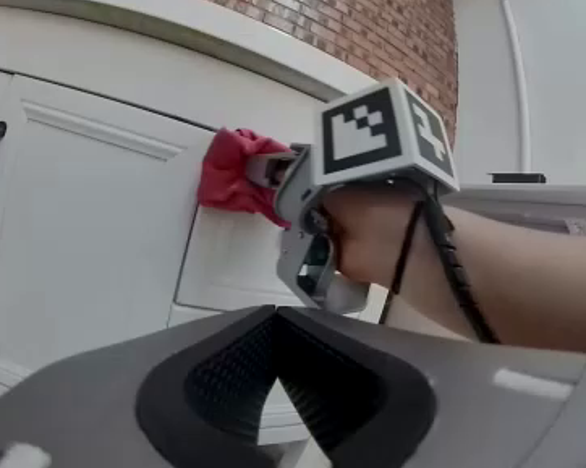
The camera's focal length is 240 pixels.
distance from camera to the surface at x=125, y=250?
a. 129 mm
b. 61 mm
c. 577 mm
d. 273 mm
d
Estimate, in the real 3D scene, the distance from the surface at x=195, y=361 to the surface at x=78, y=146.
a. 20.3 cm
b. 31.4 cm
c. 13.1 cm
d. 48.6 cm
b
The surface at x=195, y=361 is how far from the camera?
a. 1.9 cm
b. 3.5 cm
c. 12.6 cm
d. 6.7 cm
d
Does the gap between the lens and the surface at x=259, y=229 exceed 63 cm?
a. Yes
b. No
b
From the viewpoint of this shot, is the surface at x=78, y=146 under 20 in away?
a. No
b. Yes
b
